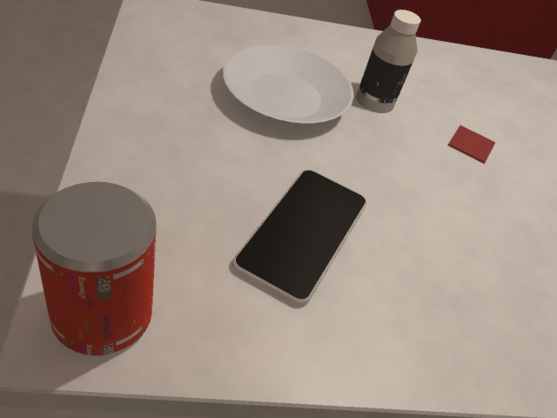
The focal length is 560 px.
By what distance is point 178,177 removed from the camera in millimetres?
538

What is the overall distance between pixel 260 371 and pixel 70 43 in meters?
1.673

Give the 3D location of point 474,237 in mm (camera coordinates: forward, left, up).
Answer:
(561, -198, -29)

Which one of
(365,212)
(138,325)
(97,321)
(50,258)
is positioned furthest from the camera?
(365,212)

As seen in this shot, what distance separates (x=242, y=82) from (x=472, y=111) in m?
0.302

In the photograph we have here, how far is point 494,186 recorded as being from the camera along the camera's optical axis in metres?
0.622

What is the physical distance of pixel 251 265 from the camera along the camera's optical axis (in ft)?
1.550

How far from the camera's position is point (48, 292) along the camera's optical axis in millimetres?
357

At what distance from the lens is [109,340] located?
15.18 inches

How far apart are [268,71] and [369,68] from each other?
0.123 meters

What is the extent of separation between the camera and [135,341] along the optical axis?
409 mm

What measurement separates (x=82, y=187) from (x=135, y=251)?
0.062m

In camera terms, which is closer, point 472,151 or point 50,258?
point 50,258

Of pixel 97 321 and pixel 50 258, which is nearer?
pixel 50 258

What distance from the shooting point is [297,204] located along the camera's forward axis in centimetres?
53.3

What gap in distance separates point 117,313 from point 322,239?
0.681ft

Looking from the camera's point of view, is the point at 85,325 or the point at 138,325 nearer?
the point at 85,325

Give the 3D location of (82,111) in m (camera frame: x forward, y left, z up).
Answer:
(1.593, 0.563, 0.281)

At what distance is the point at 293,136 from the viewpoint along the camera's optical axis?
2.017ft

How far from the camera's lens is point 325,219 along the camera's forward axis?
1.725 feet

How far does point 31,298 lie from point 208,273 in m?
0.137

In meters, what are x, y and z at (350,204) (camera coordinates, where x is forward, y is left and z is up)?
(0.547, -0.071, 0.005)

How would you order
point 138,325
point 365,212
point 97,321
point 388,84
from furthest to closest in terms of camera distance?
1. point 388,84
2. point 365,212
3. point 138,325
4. point 97,321
